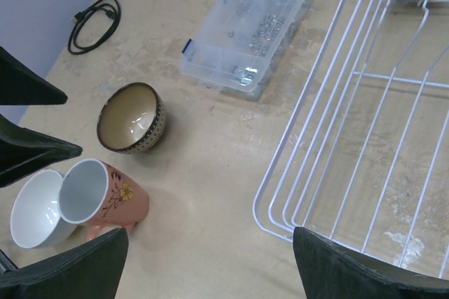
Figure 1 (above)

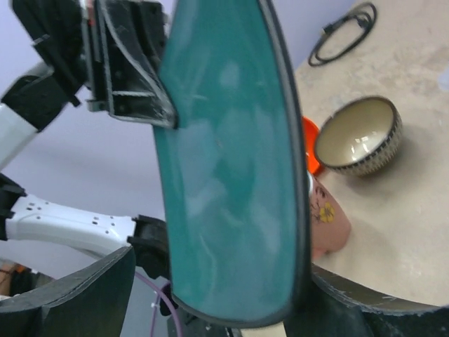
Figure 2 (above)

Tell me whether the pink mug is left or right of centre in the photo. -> right
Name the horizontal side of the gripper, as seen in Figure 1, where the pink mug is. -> left
